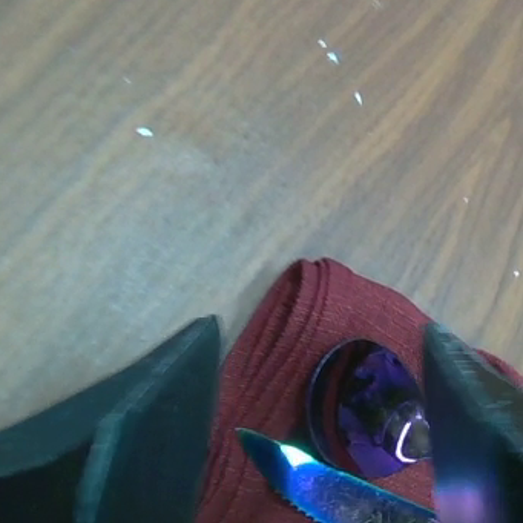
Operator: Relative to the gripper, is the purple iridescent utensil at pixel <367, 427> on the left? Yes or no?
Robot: no
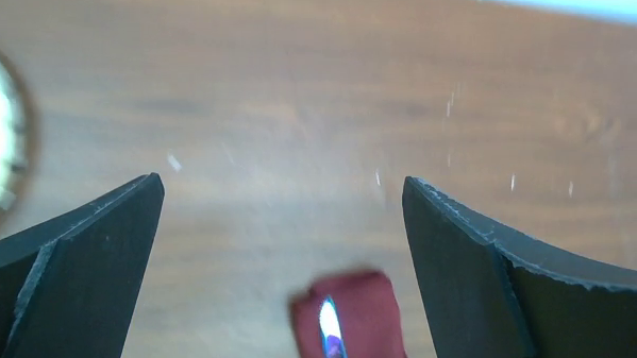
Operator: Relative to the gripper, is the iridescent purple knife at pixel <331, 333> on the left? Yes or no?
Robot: no
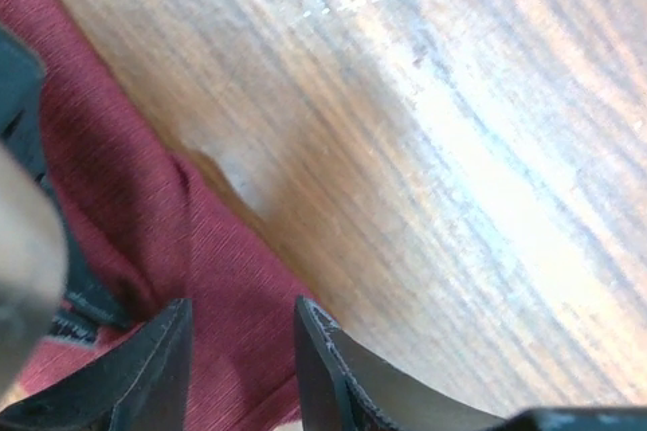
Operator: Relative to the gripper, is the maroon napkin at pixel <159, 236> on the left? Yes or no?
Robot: yes
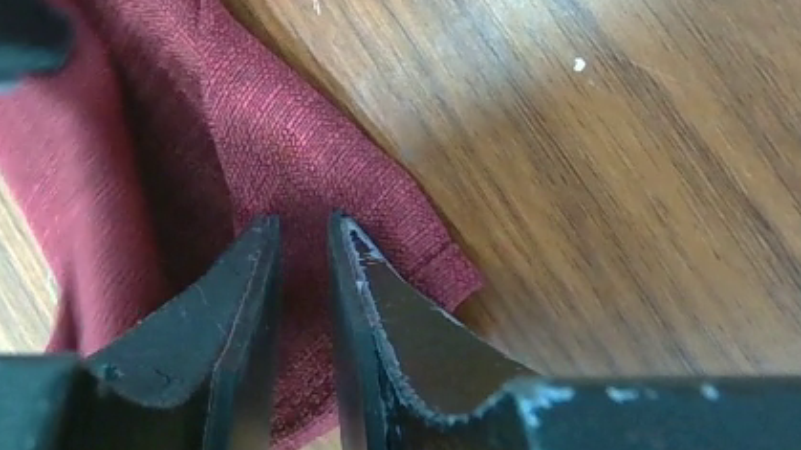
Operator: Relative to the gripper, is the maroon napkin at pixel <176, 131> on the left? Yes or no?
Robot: yes
